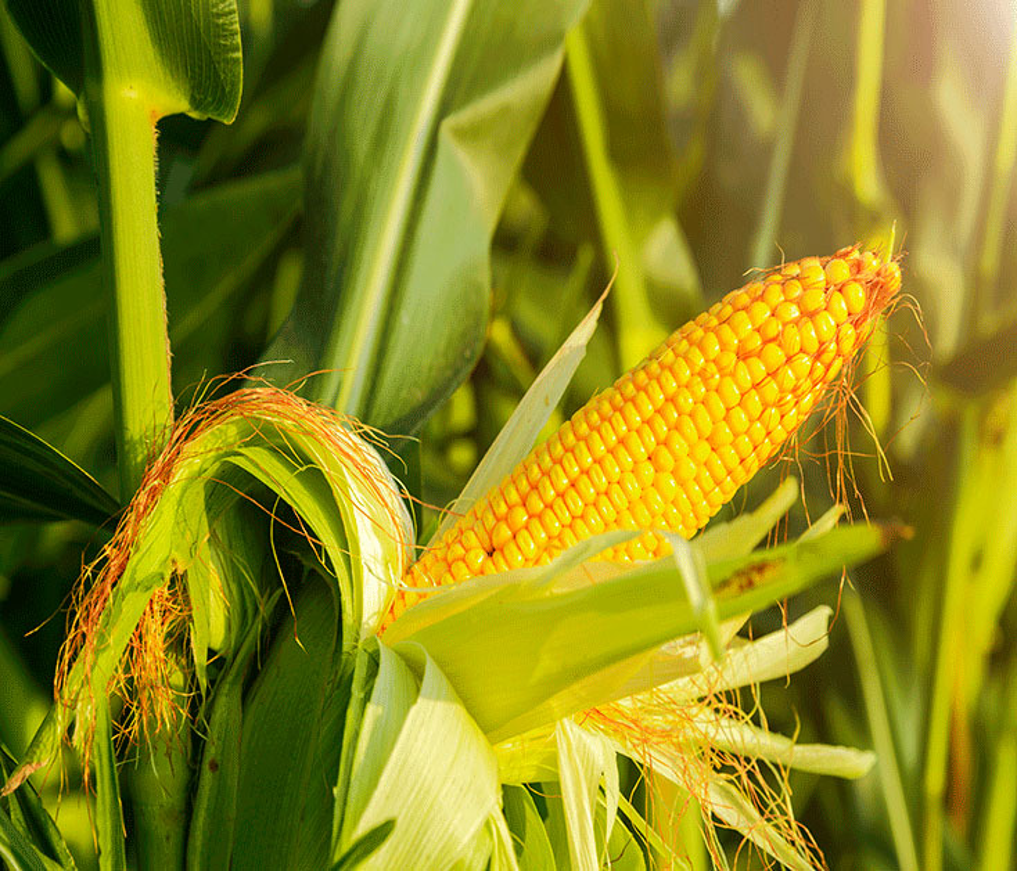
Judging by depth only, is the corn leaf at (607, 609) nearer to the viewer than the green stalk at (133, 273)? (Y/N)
Y
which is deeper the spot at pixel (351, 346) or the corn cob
spot at pixel (351, 346)
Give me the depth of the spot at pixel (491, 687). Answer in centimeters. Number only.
25.3
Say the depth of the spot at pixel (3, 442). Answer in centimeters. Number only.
27.8
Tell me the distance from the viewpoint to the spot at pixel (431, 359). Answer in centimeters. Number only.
37.7
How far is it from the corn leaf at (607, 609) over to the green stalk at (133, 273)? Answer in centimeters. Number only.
17.3
